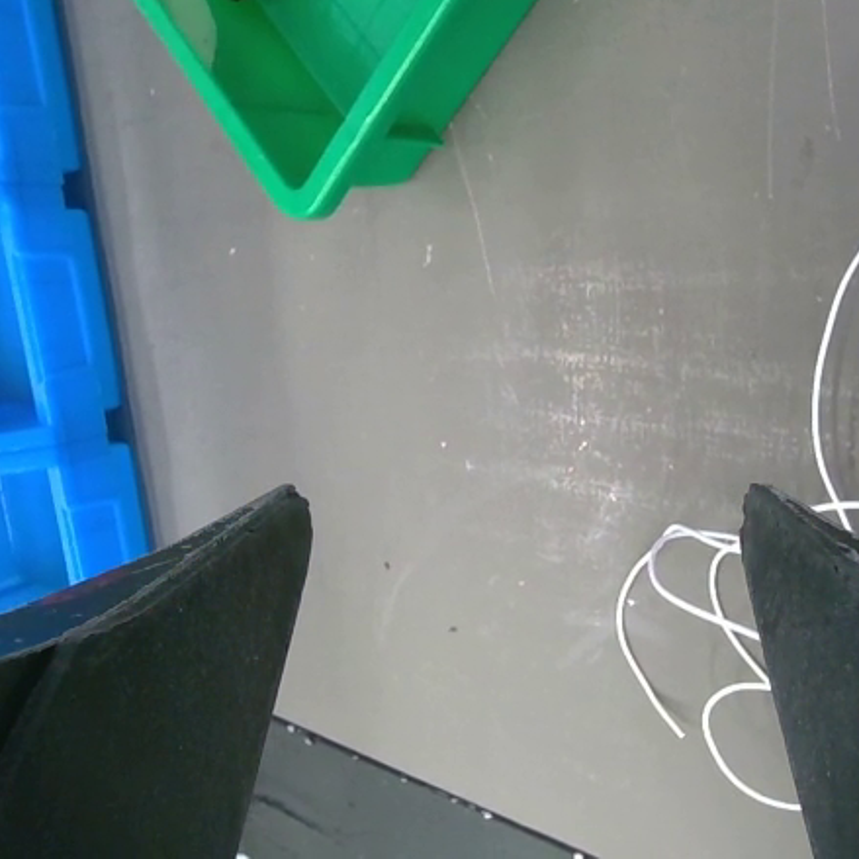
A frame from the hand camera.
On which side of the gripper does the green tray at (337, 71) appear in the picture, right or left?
left
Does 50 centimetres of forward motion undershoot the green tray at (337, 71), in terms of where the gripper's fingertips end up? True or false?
false
